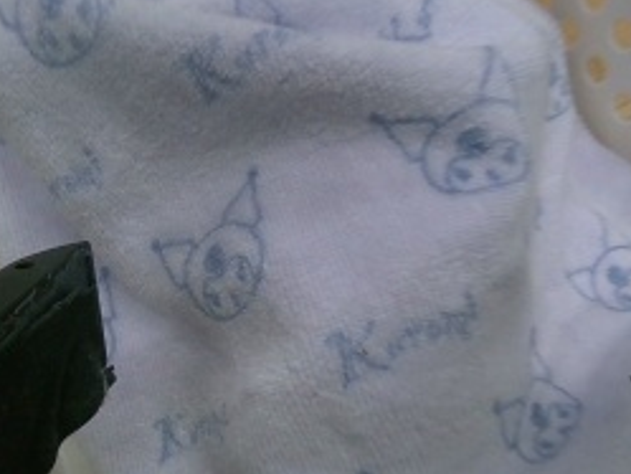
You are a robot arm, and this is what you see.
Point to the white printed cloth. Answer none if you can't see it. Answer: <312, 264>
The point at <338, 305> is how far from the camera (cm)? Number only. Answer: 9.2
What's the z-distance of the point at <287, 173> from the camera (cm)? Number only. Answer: 10.3
